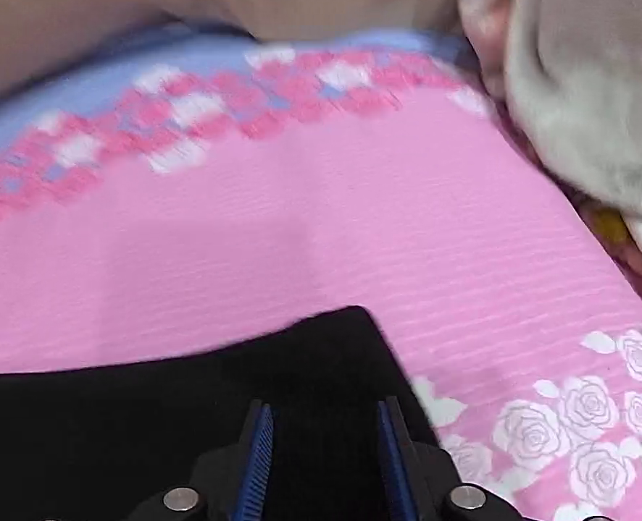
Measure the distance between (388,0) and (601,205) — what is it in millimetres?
227

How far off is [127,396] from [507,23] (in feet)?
0.941

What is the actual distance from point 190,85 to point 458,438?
0.295m

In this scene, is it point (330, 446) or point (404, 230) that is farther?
point (404, 230)

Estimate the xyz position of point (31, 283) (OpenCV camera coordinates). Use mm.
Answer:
(-149, 8, 197)

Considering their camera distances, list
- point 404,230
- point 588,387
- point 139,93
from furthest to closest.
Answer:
1. point 139,93
2. point 404,230
3. point 588,387

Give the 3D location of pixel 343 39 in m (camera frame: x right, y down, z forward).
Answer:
(0.018, -0.181, 0.335)

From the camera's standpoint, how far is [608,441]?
0.124 metres

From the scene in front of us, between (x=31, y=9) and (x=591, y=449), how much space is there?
17.33 inches

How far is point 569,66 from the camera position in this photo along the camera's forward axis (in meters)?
0.214

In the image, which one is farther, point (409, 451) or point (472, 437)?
point (472, 437)

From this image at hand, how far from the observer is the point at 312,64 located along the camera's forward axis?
0.312 m

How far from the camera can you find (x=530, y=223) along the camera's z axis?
200mm

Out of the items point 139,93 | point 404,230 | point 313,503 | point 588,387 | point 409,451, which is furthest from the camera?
point 139,93

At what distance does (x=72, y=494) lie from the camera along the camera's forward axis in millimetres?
117

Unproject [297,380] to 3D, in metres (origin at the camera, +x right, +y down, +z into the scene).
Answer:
(-0.008, 0.039, 0.144)

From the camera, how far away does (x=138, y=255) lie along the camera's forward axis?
0.203 m

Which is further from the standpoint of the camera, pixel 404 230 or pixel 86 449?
pixel 404 230

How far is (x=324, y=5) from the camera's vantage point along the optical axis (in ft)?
1.029

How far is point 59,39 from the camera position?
306 mm

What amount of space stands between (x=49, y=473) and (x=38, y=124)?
29.8cm

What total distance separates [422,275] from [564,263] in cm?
6.8

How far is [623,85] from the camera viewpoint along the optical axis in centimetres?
19.9
